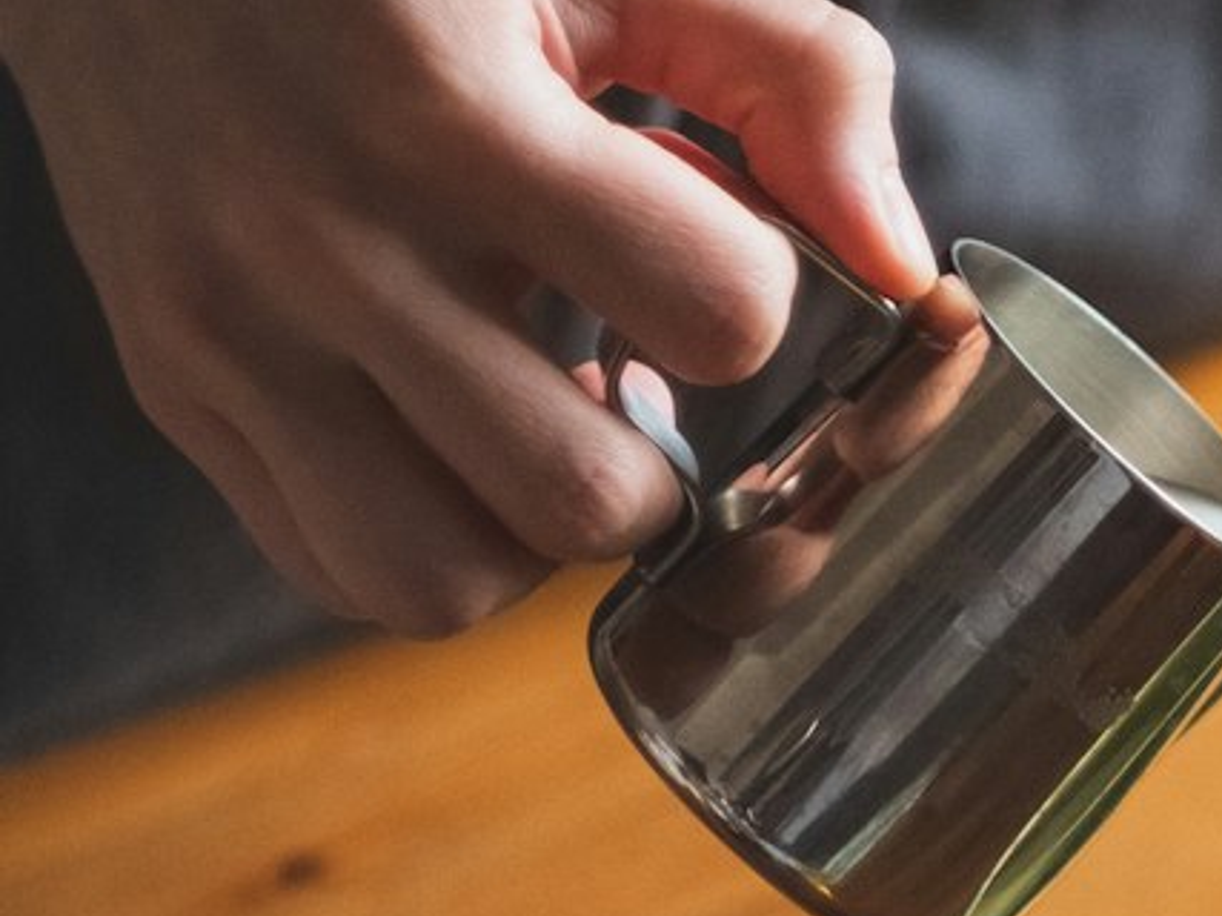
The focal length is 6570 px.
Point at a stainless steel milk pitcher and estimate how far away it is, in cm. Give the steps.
Location: (934, 596)
Opposite edges: (771, 880), (1097, 322)
Apparent size = √((1097 − 771)² + (880 − 322)²) = 646 px
True size ≈ 8.4 cm
Distance = focal length × true size ÷ apparent size = 6570 × 8.4 ÷ 646 = 85.4 cm
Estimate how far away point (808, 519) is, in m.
0.855
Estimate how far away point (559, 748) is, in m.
1.162
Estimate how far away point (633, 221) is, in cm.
84.7
